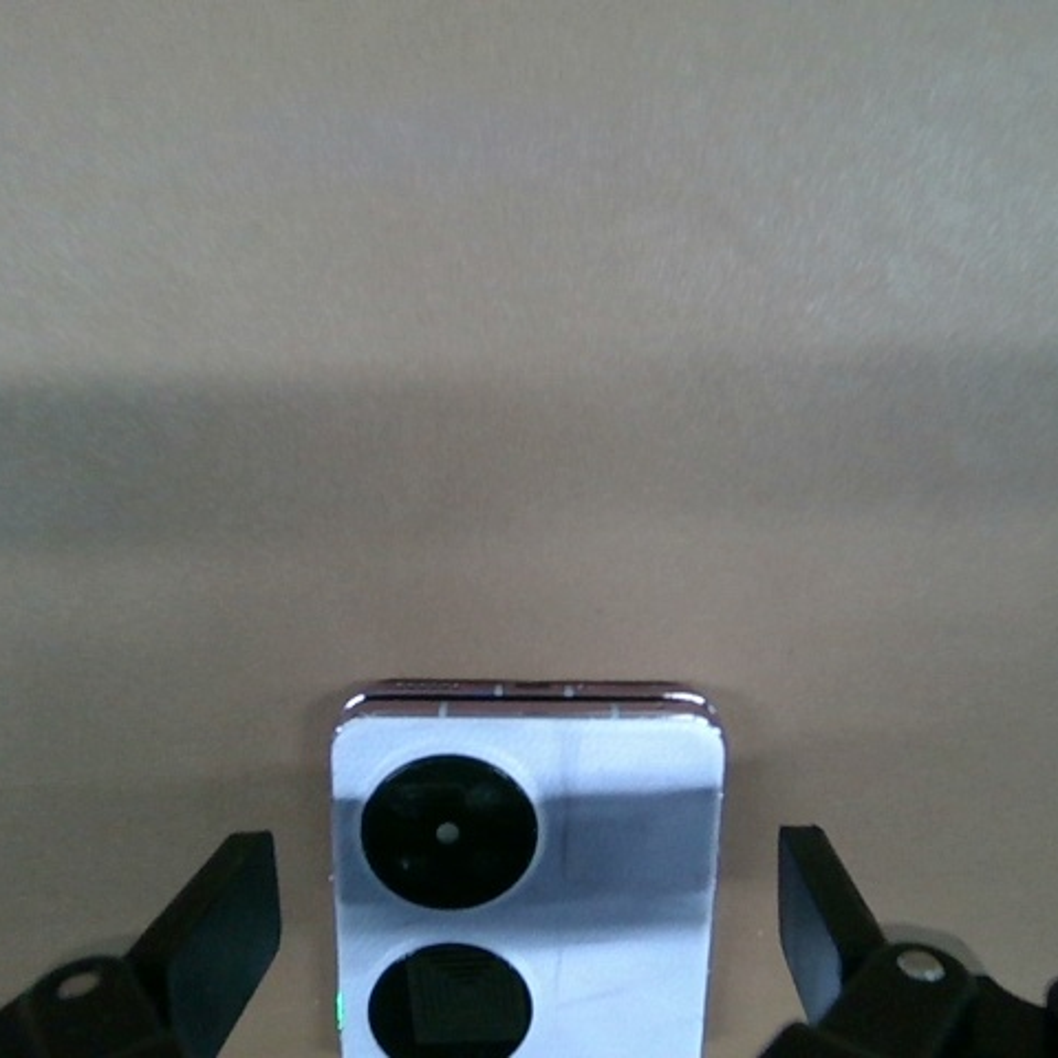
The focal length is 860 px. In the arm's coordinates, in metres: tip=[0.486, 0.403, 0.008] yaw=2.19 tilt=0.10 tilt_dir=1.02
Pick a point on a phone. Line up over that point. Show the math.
Phone: at (527, 827)
Where the gripper would land: (529, 842)
Offset right in the image ≈ 0.001 m
Offset up in the image ≈ 0.009 m
Image right, in the arm's axes = (cos(yaw), sin(yaw)) = (cos(2.19), sin(2.19)) = (-0.580, 0.814)
Image up, in the arm's axes = (-sin(yaw), cos(yaw)) = (-0.814, -0.580)
Move = offset right × image right + offset up × image up = 0.001 × (-0.580, 0.814) + 0.009 × (-0.814, -0.580) = (-0.008, -0.004) m
Goal = tip + move = (0.486, 0.403) + (-0.008, -0.004) = (0.478, 0.399) m
Length of the move = √((-0.008)² + (-0.004)²) = 0.009 m
Lined up before the move (within 0.02 m)? 0.009 < 0.02, so yes
